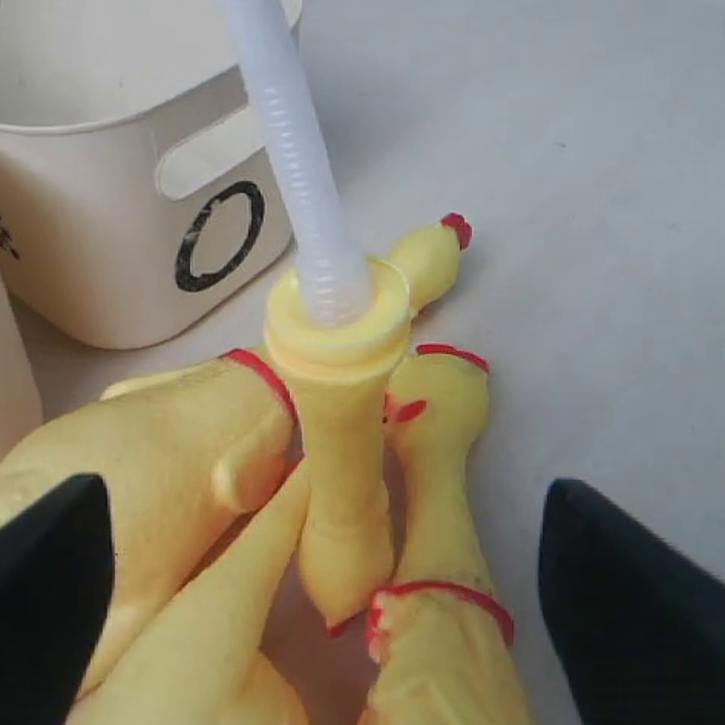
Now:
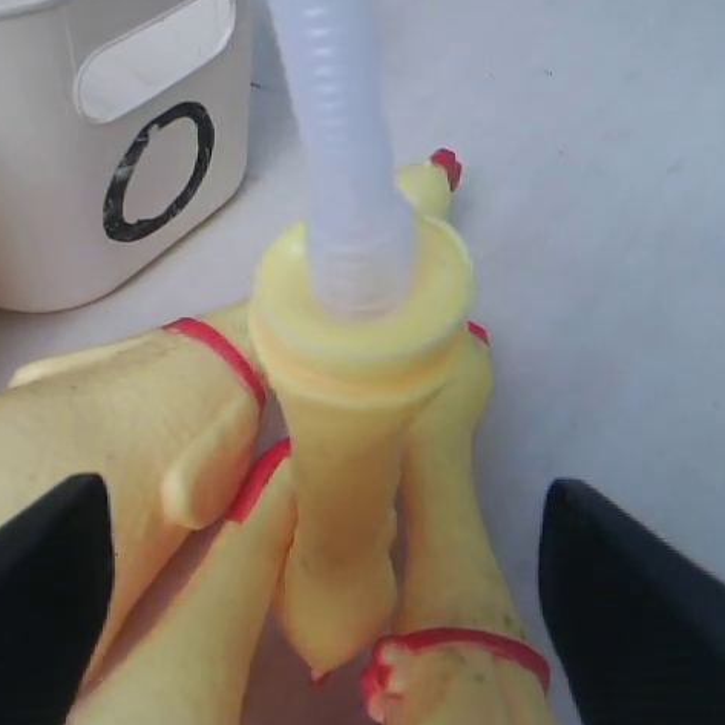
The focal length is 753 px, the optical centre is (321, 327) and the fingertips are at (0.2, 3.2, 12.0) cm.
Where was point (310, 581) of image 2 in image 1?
[318, 539]
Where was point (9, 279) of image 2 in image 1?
[102, 323]
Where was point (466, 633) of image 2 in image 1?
[440, 584]
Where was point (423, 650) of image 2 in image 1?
[405, 596]
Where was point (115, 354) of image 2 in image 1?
[182, 376]
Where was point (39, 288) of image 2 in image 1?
[123, 329]
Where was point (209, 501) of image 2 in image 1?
[250, 490]
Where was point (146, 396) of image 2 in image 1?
[203, 405]
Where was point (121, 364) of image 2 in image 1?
[186, 382]
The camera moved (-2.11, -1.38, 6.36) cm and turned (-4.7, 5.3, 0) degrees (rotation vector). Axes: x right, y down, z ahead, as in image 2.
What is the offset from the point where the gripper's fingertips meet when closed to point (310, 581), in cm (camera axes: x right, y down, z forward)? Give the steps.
Same point in image 1: (318, 539)
Lens distortion: small
With the camera's turn undone = (318, 539) rotated by (4.7, -5.3, 0) degrees = (249, 474)
Parallax in y = 474 - 581 = -107 px
Pixels from centre = 474 - 327 = 147 px
Depth = (focal length * move down - pixels from centre * move ahead) / parallax = (753 * (-1.38) - 147 * 6.36) / (-107) = (-1039.14 - 934.92) / (-107) = -1974.06 / (-107) = 18.4 cm
Right of the camera = (x - centre x) * depth / focal length = (310 - 321) * 18.4 / 753 = -0.3 cm
Down from the camera = (y - centre y) * depth / focal length = (581 - 327) * 18.4 / 753 = 6.2 cm
Offset = (right, down, depth) - fingertips = (-0.3, 6.2, 18.4) - (0.2, 3.2, 12.0) = (-0.5, 3.0, 6.4) cm
Between the fingers? no
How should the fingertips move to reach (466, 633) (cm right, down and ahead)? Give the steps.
Same point in image 1: (440, 584)
Lens distortion: small
With the camera's turn undone = (440, 584) rotated by (4.7, -5.3, 0) degrees = (367, 515)
Parallax in y = 515 - 633 = -118 px
Pixels from centre = 515 - 327 = 188 px
Depth = (focal length * move down - pixels from centre * move ahead) / parallax = (753 * (-1.38) - 188 * 6.36) / (-118) = (-1039.14 - 1195.68) / (-118) = -2234.82 / (-118) = 18.9 cm
Right of the camera = (x - centre x) * depth / focal length = (466 - 321) * 18.9 / 753 = 3.6 cm
Down from the camera = (y - centre y) * depth / focal length = (633 - 327) * 18.9 / 753 = 7.7 cm
Offset = (right, down, depth) - fingertips = (3.6, 7.7, 18.9) - (0.2, 3.2, 12.0) = (3.4, 4.5, 6.9) cm
Between the fingers? no
